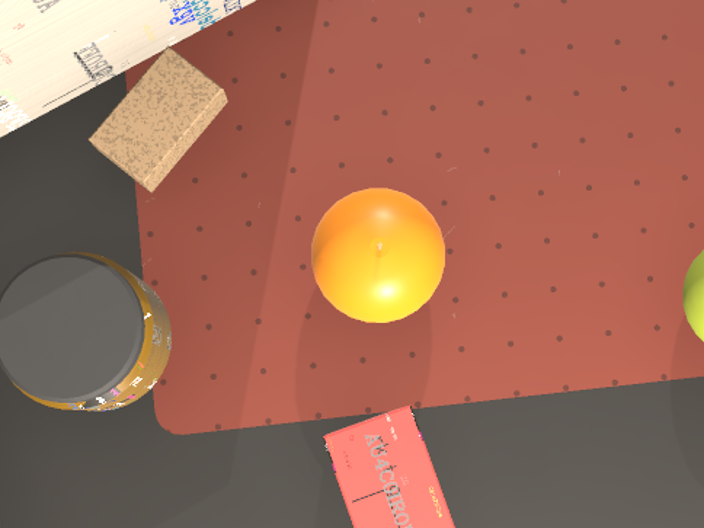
distance from the spot at pixel (45,245) to the jar seen at (80,333)?
116 mm

In this photo, does the box seen at (159,118) lie less than 1000 mm from the point the shot was taken from? (yes/no)
yes

between the spot at pixel (45,245) and the jar seen at (80,333) which is further from camera
the spot at pixel (45,245)

Does the spot at pixel (66,293) sit beyond the 1000 mm mark from the camera? (yes/no)
no

